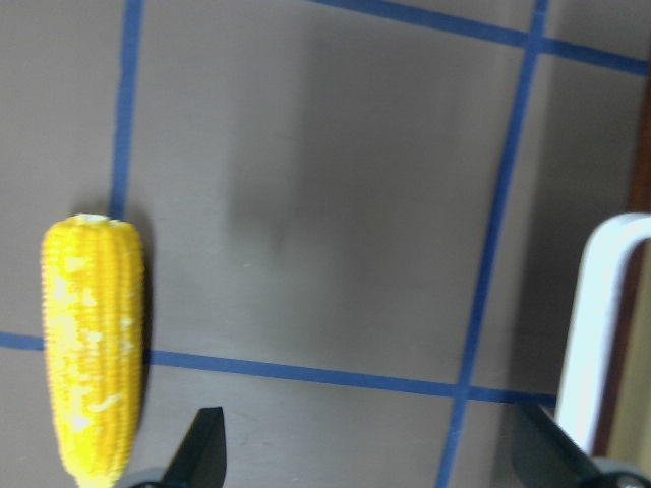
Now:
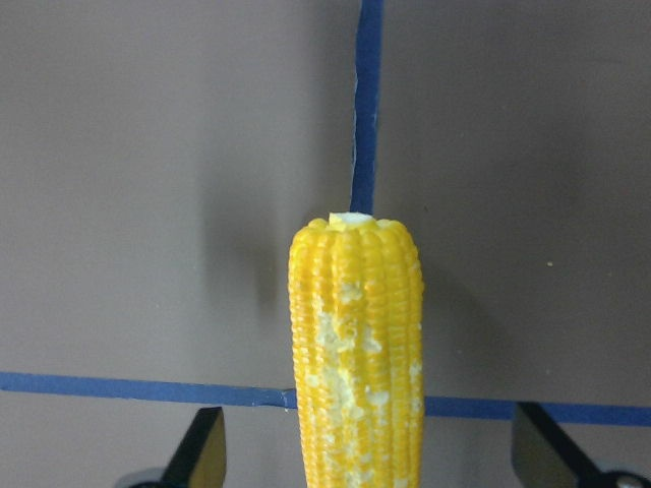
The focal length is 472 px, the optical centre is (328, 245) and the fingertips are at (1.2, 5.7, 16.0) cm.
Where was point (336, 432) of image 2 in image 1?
[63, 359]
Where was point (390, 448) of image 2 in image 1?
[101, 372]
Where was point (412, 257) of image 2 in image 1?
[127, 247]
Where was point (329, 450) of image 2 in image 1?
[59, 372]
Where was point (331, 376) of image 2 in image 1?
[61, 320]
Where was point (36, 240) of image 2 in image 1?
out of view
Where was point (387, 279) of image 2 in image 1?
[102, 258]
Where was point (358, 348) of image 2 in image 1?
[80, 302]
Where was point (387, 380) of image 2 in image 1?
[100, 325]
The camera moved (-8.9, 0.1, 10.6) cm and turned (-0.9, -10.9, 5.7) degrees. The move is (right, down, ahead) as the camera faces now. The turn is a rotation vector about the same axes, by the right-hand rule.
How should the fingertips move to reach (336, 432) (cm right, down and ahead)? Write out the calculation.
Same point in image 1: (63, 359)
Lens distortion: small
Corrected for the turn = (63, 359) rotated by (0.9, 10.9, -5.7) degrees = (182, 362)
Disparity in x = 182 − 336 = -154 px
Pixels from centre = 182 − 328 = -146 px
Depth = (focal length × move right − pixels from centre × move ahead) / disparity = (472 × (-8.9) − (-146) × 10.6) / (-154) = (-4200.8 − (-1547.6)) / (-154) = -2653.2 / (-154) = 17.2 cm
Right of the camera = (x − centre x) × depth / focal length = (336 − 328) × 17.2 / 472 = 0.3 cm
Down from the camera = (y − centre y) × depth / focal length = (432 − 245) × 17.2 / 472 = 6.8 cm
From the fingertips = (right, down, depth) − fingertips = (0.3, 6.8, 17.2) − (1.2, 5.7, 16.0) = (-0.9, 1.1, 1.2) cm
Would closing now pinch that exact spot? maybe
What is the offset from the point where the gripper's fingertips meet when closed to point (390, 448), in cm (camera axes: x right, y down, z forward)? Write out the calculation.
Same point in image 1: (101, 372)
Lens distortion: small
Corrected for the turn = (101, 372) rotated by (0.9, 10.9, -5.7) degrees = (216, 372)
Disparity in x = 216 − 390 = -174 px
Pixels from centre = 216 − 328 = -112 px
Depth = (focal length × move right − pixels from centre × move ahead) / disparity = (472 × (-8.9) − (-112) × 10.6) / (-174) = (-4200.8 − (-1187.2)) / (-174) = -3013.6 / (-174) = 17.3 cm
Right of the camera = (x − centre x) × depth / focal length = (390 − 328) × 17.3 / 472 = 2.3 cm
Down from the camera = (y − centre y) × depth / focal length = (448 − 245) × 17.3 / 472 = 7.4 cm
From the fingertips = (right, down, depth) − fingertips = (2.3, 7.4, 17.3) − (1.2, 5.7, 16.0) = (1.1, 1.7, 1.3) cm
Would closing now pinch that exact spot? no
